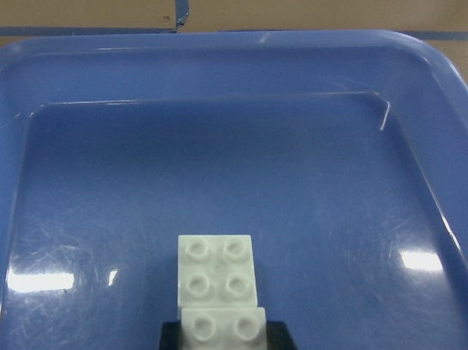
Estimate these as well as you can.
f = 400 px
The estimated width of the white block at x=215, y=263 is 1.2 in.
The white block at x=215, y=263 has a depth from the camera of 6.5 in.
